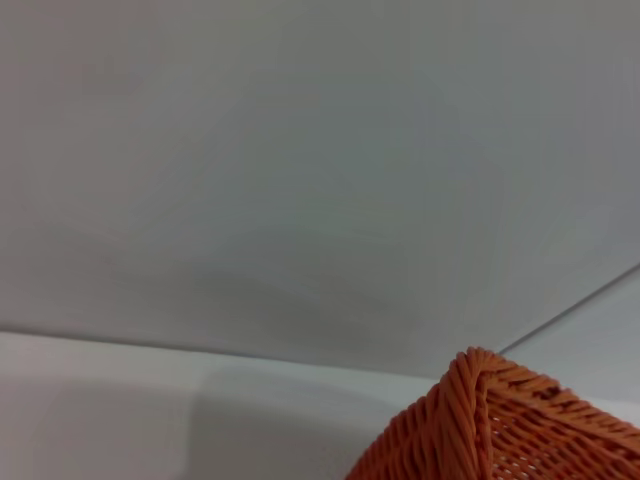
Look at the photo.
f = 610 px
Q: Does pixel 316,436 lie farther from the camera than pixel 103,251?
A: Yes
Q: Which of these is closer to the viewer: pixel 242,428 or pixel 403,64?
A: Pixel 403,64
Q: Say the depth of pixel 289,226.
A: 26.6 cm
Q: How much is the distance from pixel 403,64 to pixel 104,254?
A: 14.6 cm
